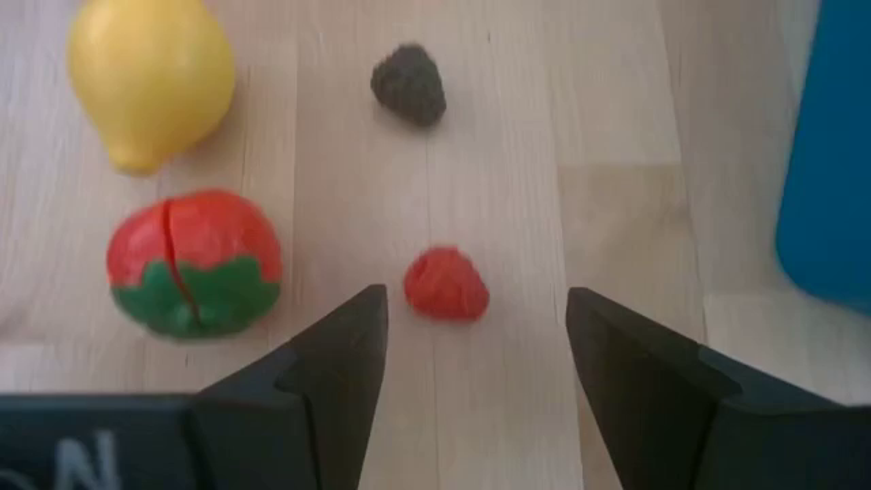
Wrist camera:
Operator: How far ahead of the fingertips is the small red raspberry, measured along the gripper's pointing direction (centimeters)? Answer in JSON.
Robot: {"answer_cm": 2.5}
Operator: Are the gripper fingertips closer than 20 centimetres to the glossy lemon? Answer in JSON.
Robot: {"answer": true}
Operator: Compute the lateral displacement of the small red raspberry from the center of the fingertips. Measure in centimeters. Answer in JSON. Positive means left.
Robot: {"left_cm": 0.7}
